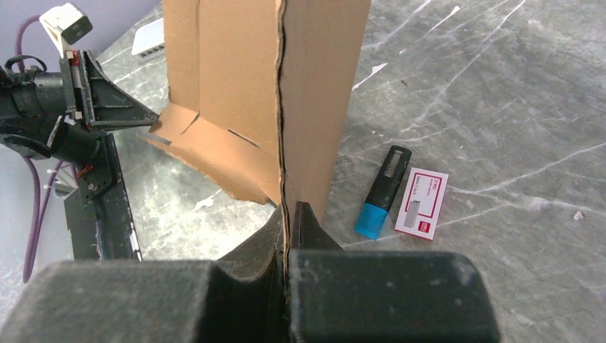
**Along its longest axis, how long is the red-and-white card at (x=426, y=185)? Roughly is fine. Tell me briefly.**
It measures roughly 7 centimeters.

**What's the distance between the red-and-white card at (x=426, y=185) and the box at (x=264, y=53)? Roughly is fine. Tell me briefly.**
Approximately 22 centimeters.

